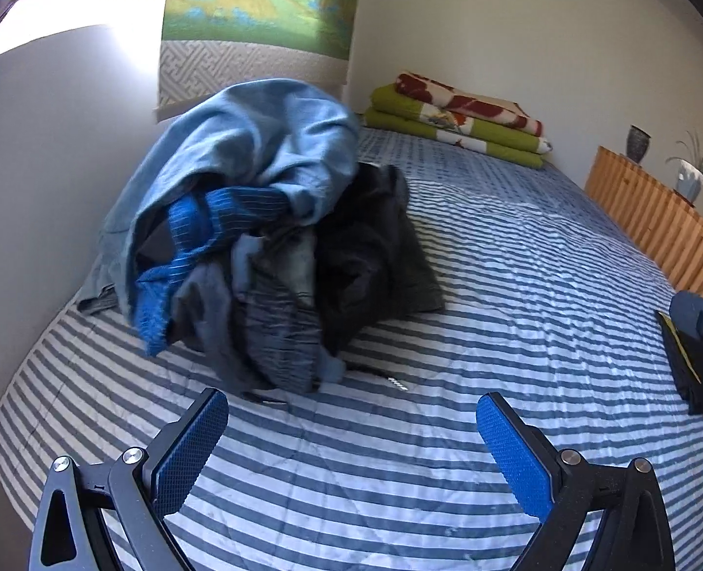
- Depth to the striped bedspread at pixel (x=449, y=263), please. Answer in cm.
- Somewhere near 47.4 centimetres.
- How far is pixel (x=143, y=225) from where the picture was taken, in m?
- Looks like 0.212 metres.
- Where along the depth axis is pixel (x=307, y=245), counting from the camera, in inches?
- It's 10.6 inches away.
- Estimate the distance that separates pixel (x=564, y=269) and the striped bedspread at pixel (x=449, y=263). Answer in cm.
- 27.1 centimetres or so.
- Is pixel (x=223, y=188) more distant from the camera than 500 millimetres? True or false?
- False
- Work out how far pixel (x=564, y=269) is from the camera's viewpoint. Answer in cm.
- I'd say 50.5 centimetres.
